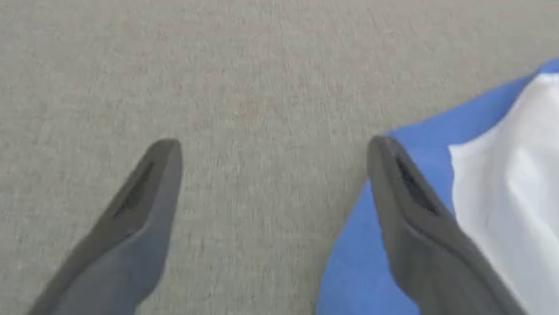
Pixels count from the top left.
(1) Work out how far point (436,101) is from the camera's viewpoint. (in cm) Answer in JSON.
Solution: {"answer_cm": 24.1}
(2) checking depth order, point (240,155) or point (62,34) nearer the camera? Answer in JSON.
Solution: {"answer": "point (240,155)"}
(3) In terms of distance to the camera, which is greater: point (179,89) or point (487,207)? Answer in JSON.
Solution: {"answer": "point (179,89)"}
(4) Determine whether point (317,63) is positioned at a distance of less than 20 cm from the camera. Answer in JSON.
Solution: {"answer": false}
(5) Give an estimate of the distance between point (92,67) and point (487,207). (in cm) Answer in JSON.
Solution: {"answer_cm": 19.7}
